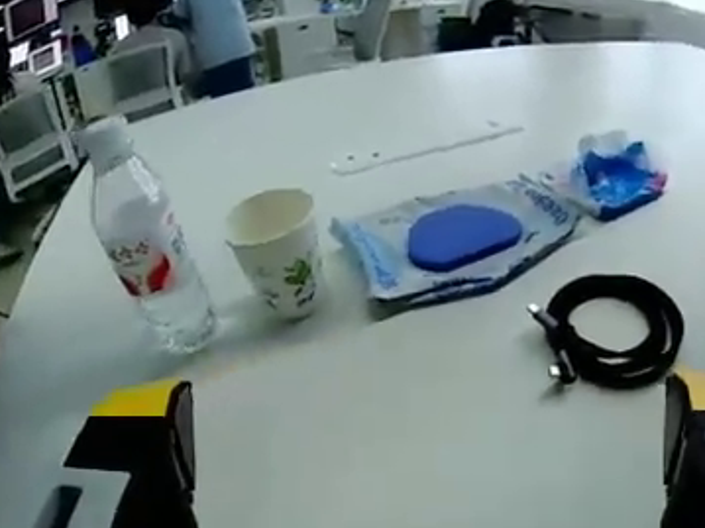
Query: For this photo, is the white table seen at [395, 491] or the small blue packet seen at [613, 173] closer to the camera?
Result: the white table
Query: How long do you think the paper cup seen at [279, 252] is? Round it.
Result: about 0.10 m
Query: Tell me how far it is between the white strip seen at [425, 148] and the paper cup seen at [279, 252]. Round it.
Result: about 0.34 m
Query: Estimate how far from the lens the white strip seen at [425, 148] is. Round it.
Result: about 0.56 m
